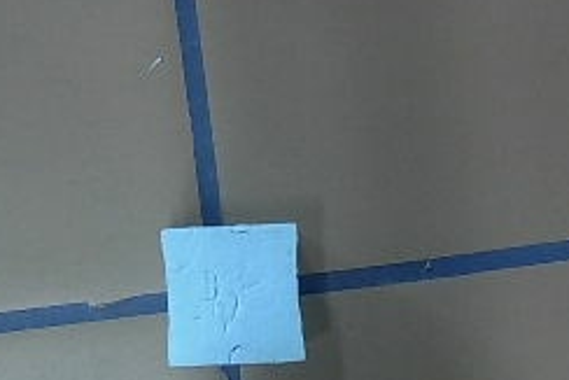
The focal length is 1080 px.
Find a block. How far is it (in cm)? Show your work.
Location: (234, 273)
Endpoints: (229, 228), (237, 362)
Size in the image = sqrt((237 - 229)^2 + (362 - 228)^2) = 134 px
Actual size: about 5.9 cm
Distance = focal length * actual size / size in the image = 1080 * 5.9 / 134 = 47.6 cm
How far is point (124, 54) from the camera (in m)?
0.512
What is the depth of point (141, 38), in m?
0.512
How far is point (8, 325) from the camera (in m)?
0.516
